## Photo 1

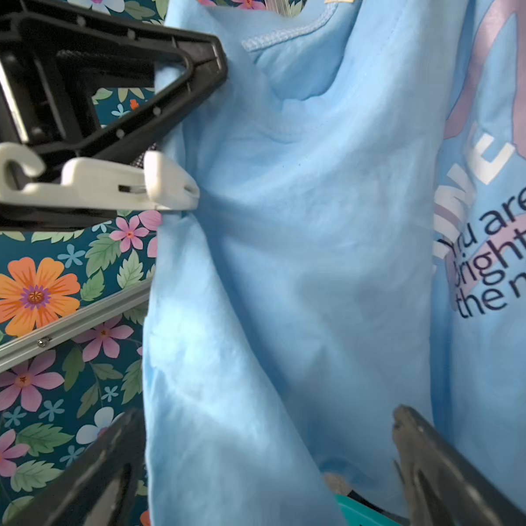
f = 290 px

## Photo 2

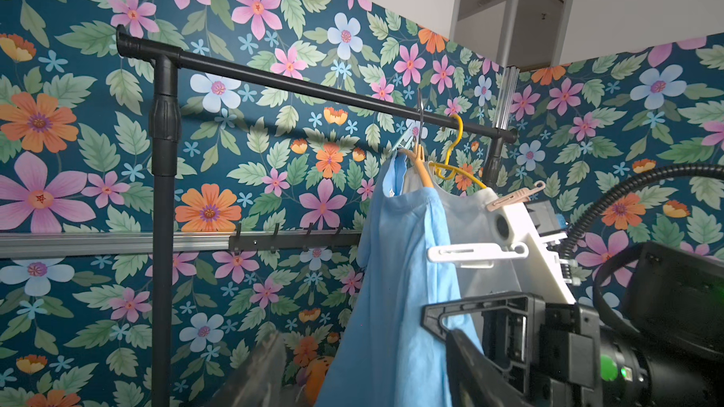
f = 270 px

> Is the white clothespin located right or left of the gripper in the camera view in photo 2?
right
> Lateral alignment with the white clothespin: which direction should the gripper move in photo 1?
left
